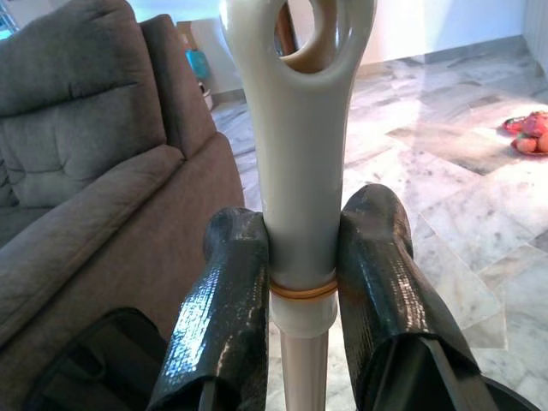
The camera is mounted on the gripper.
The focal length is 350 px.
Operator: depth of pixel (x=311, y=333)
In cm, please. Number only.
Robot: 11.1
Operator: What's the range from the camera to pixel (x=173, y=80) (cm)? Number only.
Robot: 98.0
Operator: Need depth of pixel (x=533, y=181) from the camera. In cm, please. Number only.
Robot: 119.6
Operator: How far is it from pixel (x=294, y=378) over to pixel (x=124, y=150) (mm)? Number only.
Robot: 908
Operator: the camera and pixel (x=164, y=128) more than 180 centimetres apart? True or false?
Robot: false
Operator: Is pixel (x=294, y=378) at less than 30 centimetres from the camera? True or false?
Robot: true
